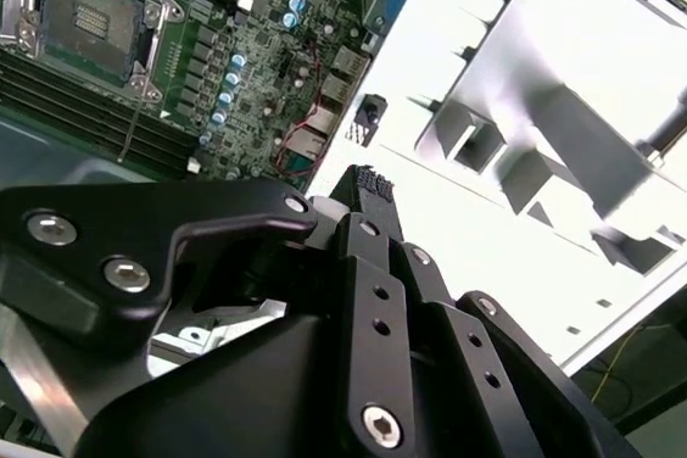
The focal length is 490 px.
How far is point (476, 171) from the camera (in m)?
0.323
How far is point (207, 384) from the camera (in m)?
0.070
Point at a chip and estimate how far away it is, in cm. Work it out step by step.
Location: (90, 32)
Edges: (44, 39), (139, 39)
Size in the image = 139 - 44 = 95 px
Real size ~ 6.2 cm
Depth = focal length * real size / size in the image = 490 * 6.2 / 95 = 32.0 cm
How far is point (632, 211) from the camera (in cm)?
22.4
